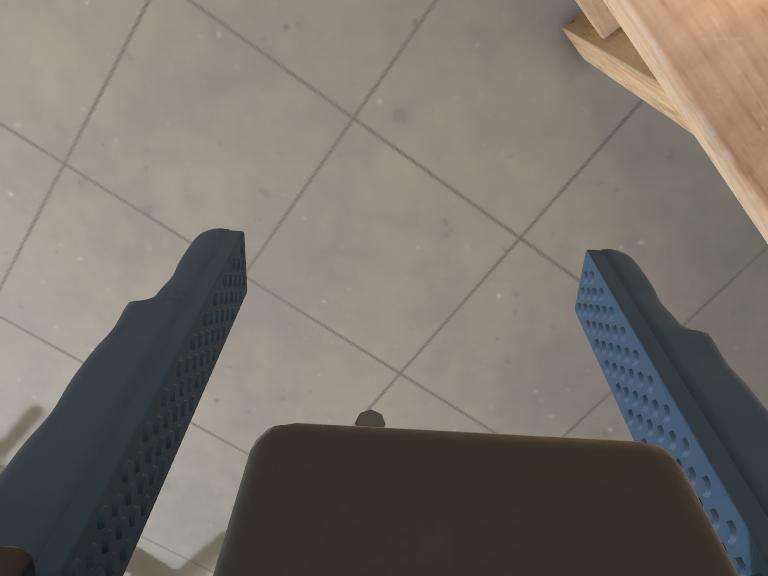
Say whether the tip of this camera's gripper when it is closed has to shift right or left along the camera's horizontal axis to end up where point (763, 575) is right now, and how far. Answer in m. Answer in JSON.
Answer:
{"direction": "right", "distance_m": 0.039}

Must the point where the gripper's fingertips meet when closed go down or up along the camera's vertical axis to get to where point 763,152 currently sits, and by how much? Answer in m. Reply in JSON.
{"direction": "up", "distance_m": 0.073}

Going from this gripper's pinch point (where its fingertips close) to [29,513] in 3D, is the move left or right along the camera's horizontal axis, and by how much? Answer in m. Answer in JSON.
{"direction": "left", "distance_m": 0.049}

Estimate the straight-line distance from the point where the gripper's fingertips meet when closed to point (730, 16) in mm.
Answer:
293

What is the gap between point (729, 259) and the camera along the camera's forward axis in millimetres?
1370

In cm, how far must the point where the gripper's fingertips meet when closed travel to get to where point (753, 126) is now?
30.6

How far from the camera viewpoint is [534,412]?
1553mm

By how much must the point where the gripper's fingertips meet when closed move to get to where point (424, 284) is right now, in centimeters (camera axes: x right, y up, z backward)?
(7.6, 0.3, -124.9)

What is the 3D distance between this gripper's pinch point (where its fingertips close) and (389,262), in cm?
123.0

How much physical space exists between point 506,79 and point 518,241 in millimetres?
315

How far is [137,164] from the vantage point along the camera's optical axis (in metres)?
1.32

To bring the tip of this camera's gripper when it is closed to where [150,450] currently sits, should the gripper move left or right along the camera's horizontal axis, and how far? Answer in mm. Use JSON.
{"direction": "left", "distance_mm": 42}

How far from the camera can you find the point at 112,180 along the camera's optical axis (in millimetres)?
1339

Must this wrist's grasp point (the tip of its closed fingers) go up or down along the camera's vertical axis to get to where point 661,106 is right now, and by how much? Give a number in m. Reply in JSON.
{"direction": "up", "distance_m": 0.206}

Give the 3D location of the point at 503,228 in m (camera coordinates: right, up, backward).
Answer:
(0.235, 0.117, -1.356)

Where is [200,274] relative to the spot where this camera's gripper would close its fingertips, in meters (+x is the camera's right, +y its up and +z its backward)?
(-0.045, -0.001, 0.027)

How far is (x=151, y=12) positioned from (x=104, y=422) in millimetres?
1260

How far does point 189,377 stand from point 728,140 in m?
0.36

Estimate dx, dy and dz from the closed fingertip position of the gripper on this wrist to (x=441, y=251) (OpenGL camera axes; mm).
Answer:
(108, 69, -1215)

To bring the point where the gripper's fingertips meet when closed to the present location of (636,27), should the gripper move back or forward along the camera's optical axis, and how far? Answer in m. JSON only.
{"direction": "forward", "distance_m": 0.200}
